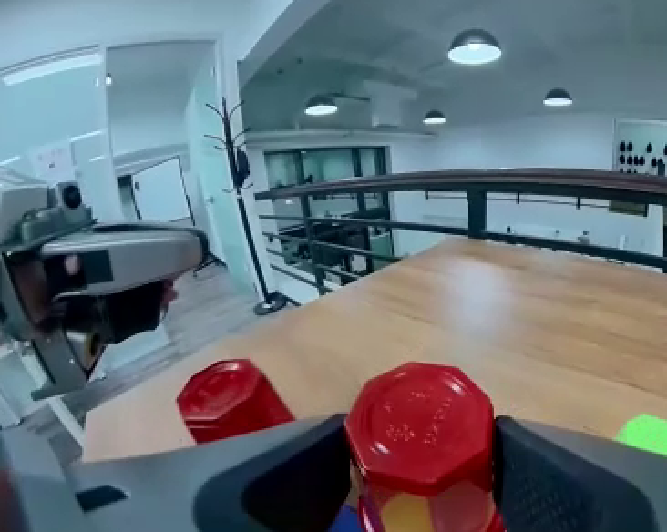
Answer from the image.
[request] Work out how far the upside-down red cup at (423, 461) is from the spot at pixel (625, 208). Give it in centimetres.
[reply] Around 655.1 cm
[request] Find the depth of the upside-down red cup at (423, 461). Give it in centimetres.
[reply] Around 6.2 cm
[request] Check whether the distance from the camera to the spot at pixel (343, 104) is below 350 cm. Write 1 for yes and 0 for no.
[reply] 0
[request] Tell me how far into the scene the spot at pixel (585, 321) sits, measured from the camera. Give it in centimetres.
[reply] Around 30.0 cm
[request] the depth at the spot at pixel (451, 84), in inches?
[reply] Around 214.9 in
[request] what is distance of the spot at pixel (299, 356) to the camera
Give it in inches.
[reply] Around 16.0 in
